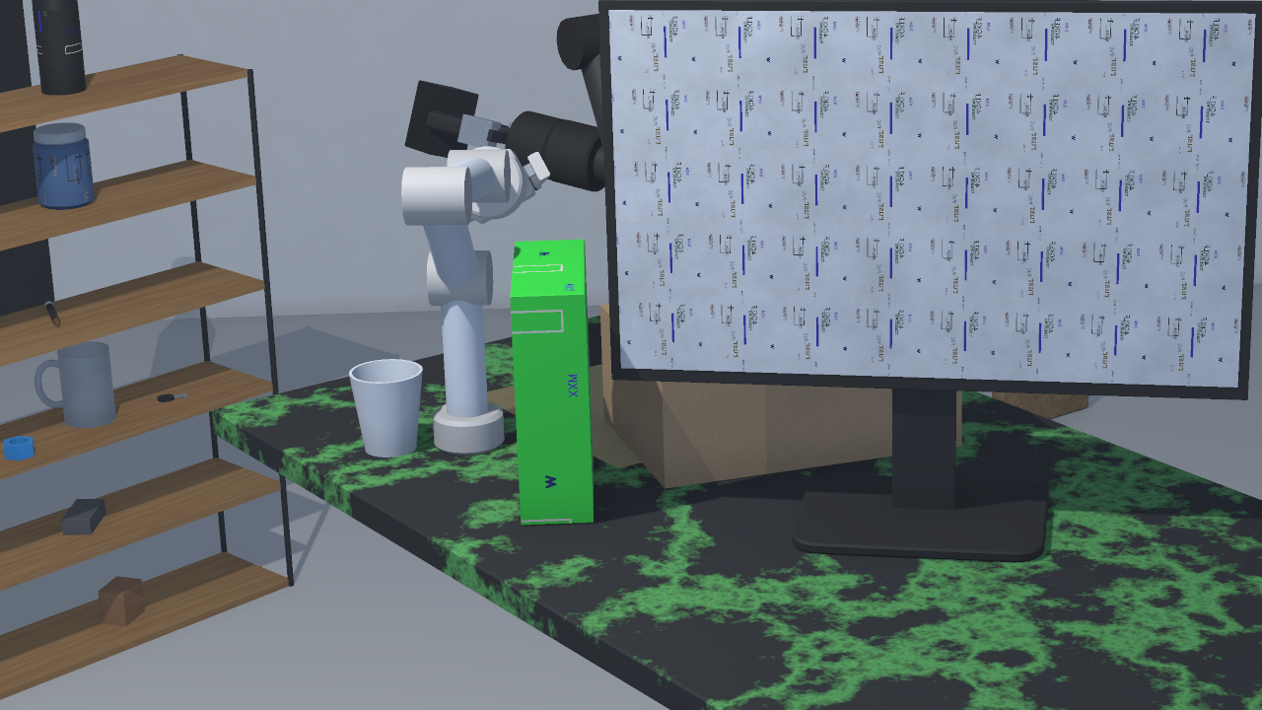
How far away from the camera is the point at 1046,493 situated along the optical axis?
2.344 metres

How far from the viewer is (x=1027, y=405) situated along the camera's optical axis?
4375 mm

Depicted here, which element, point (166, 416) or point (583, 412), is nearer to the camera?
point (583, 412)

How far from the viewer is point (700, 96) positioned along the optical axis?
222.2 centimetres

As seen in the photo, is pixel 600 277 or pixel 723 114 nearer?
pixel 723 114

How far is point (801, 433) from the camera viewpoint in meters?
2.433

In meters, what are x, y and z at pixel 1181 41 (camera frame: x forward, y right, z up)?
(2.132, 0.454, 0.258)

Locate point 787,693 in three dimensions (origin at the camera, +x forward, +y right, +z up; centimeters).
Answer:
(199.9, 12.1, -26.2)

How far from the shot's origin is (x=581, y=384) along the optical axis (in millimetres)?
2292

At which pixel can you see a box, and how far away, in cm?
(439, 104), 306.9 cm

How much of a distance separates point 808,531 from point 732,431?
16.9cm

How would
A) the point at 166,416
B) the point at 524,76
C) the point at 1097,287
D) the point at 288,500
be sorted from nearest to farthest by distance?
the point at 1097,287, the point at 166,416, the point at 288,500, the point at 524,76

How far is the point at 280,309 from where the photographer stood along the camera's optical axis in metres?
5.105

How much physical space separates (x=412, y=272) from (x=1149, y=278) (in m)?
3.012

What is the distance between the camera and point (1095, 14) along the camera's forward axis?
2.138m

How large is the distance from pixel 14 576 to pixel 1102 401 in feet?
6.379

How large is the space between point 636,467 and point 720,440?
0.098m

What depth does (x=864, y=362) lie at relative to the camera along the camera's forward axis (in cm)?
227.3
